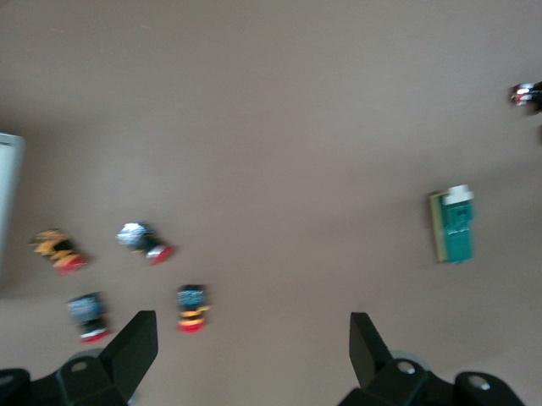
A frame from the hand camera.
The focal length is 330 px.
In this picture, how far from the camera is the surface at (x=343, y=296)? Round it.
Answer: 59 cm.
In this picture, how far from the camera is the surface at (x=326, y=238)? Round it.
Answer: 58 cm.
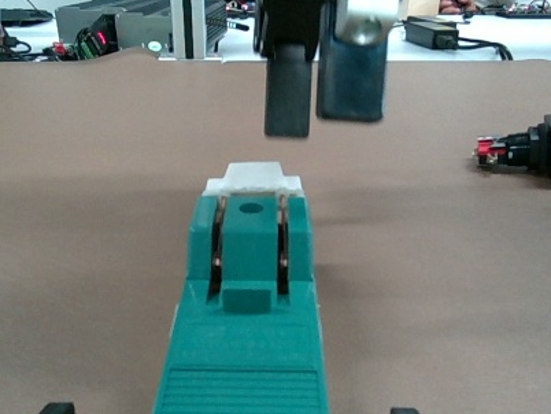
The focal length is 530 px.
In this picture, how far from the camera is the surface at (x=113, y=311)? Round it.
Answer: 21 cm.
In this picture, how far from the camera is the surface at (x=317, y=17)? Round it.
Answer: 25 cm.
